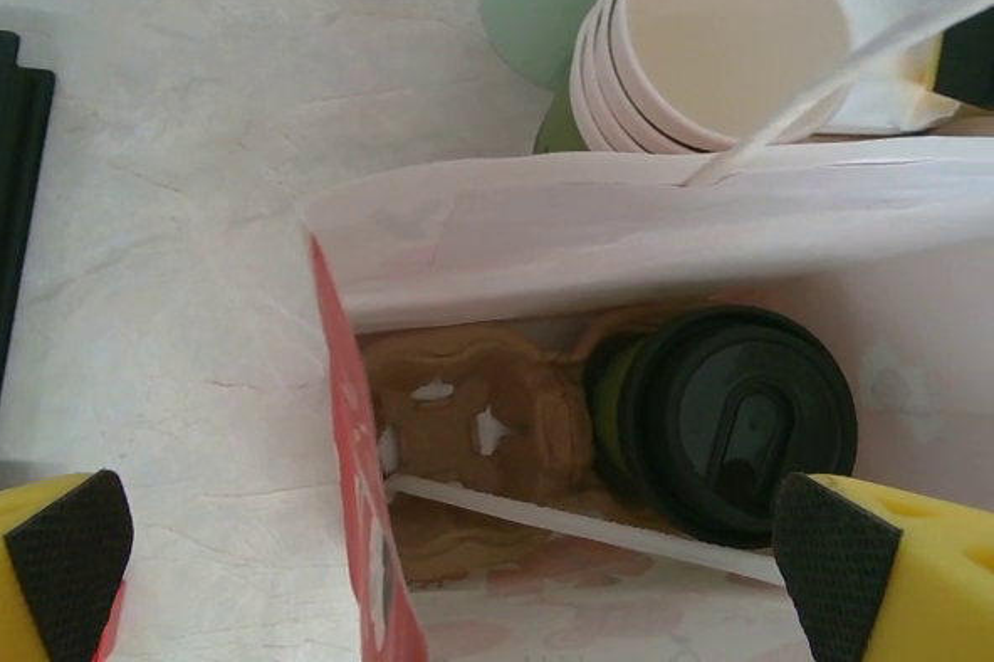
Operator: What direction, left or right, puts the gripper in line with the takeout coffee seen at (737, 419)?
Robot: right
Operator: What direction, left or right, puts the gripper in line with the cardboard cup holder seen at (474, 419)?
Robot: right
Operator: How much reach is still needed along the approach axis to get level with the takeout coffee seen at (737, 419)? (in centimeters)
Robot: 11.6 cm
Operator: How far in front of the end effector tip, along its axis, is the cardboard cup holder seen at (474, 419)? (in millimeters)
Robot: 185 mm
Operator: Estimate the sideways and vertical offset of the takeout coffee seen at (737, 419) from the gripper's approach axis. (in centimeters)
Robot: right 10.2 cm; down 8.0 cm
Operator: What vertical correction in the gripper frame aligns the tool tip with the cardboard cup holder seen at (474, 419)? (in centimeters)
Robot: down 13.6 cm
